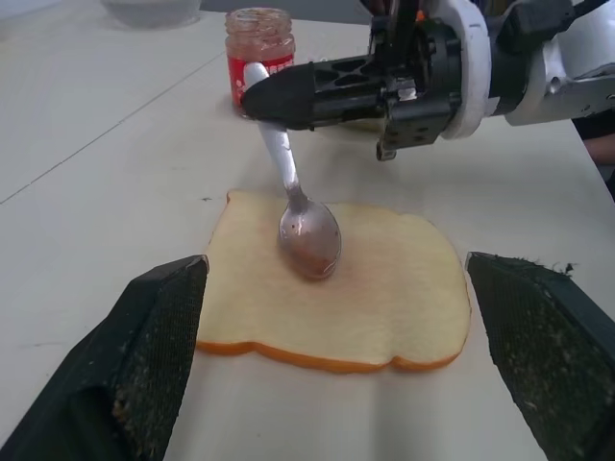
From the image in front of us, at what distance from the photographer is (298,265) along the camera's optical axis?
0.623 feet

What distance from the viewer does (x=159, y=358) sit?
7.0 centimetres

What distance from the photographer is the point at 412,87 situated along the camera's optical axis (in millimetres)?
179

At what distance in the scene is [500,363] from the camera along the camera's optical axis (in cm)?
8.6

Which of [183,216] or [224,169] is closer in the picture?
[183,216]

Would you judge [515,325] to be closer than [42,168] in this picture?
Yes

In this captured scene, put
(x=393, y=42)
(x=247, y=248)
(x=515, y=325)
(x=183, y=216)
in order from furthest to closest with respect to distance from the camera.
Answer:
(x=183, y=216)
(x=247, y=248)
(x=393, y=42)
(x=515, y=325)

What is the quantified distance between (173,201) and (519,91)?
0.211 meters

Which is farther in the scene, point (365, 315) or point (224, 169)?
point (224, 169)

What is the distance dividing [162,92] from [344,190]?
24.8cm

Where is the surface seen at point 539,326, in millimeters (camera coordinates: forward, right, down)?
(71, 44, 17)

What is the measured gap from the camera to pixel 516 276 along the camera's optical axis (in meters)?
0.079

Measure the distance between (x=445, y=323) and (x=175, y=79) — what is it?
1.273 ft

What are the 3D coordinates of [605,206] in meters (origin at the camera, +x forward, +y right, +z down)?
(0.254, 0.203, -0.020)

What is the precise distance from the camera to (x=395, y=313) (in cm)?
17.5

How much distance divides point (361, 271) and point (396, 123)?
7.4 centimetres

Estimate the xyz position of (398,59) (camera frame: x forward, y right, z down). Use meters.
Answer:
(0.181, 0.044, -0.085)

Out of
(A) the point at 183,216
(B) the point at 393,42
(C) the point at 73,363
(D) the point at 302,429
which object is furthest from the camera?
(A) the point at 183,216

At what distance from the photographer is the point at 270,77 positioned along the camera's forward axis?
0.188m

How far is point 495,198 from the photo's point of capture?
25.8 centimetres

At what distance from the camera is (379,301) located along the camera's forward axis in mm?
180

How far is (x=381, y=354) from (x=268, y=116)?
0.413 ft

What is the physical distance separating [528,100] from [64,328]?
0.253 metres
